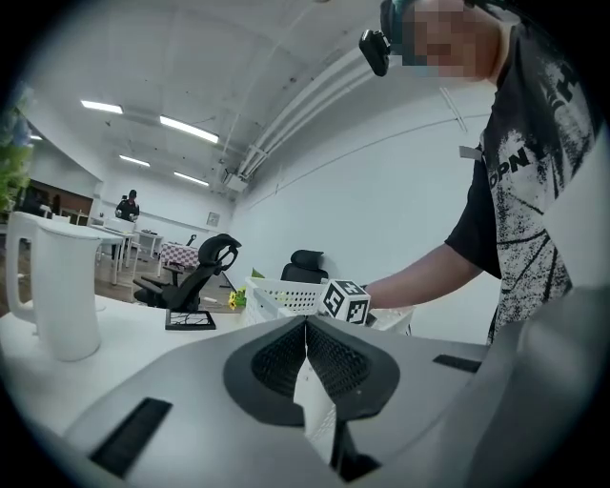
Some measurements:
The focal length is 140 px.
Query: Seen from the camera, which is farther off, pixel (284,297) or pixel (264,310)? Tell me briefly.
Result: Between pixel (284,297) and pixel (264,310), the one lying at greater depth is pixel (284,297).
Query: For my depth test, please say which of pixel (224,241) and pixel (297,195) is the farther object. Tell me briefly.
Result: Of the pair pixel (224,241) and pixel (297,195), the one farther out is pixel (297,195).
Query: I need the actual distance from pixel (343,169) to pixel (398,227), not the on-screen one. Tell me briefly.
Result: A straight line from pixel (343,169) to pixel (398,227) would be 82.7 centimeters long.
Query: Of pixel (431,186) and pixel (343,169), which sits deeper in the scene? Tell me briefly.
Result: Of the pair pixel (431,186) and pixel (343,169), the one farther out is pixel (343,169).
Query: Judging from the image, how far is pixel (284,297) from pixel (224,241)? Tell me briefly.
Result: The direct distance between pixel (284,297) and pixel (224,241) works out to 41.7 centimeters.
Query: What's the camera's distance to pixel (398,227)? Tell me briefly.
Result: Relative to the camera, pixel (398,227) sits at a depth of 81.1 centimeters.
